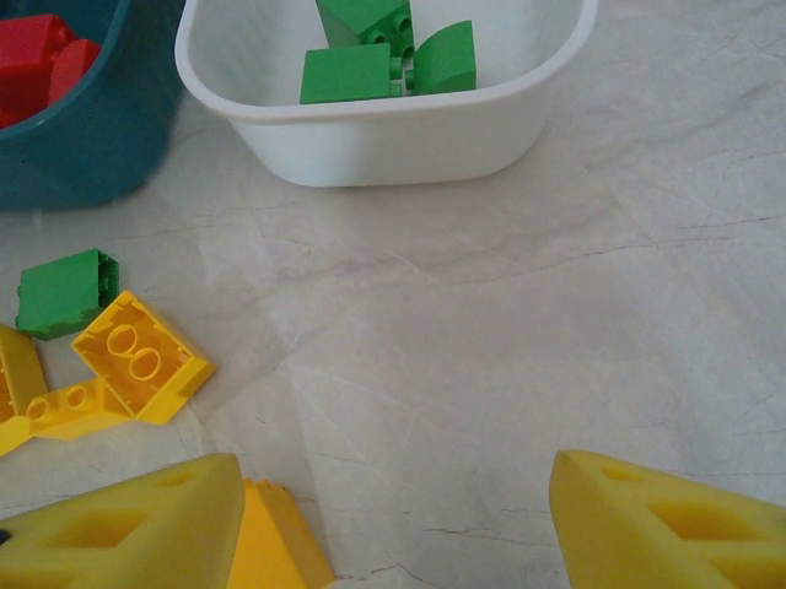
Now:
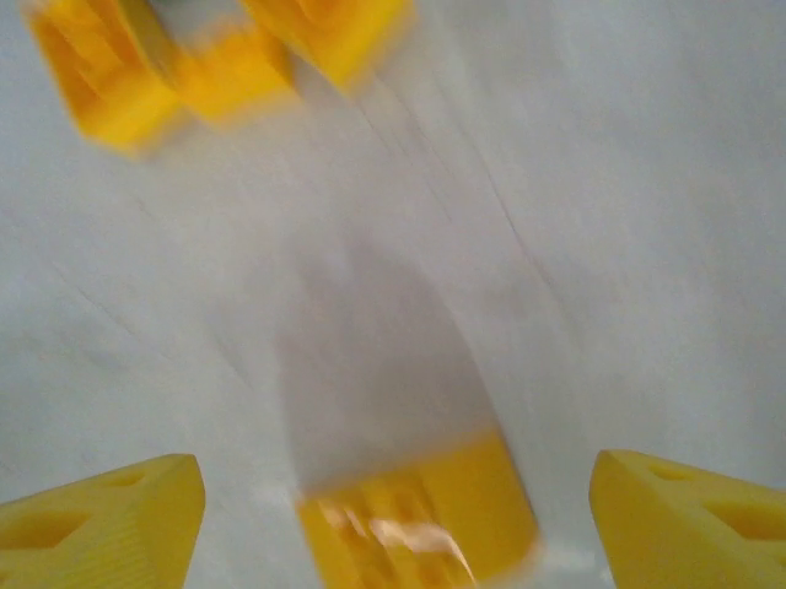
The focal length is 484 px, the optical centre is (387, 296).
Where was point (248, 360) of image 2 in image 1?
out of view
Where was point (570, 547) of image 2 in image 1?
out of view
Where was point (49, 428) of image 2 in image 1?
out of view
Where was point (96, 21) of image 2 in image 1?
out of view
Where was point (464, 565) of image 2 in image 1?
out of view
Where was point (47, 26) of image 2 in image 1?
out of view
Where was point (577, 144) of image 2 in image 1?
[319, 466]
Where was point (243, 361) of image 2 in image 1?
out of view
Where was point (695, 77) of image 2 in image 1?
[388, 425]
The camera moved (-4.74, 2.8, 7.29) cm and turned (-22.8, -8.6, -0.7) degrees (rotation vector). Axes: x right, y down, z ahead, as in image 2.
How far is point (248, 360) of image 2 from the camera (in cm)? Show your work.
In image 1: out of view, so can't triangulate
Depth by eye ≈ 15.4 cm
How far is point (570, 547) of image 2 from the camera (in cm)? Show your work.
In image 1: out of view, so can't triangulate
Depth by eye ≈ 12.6 cm
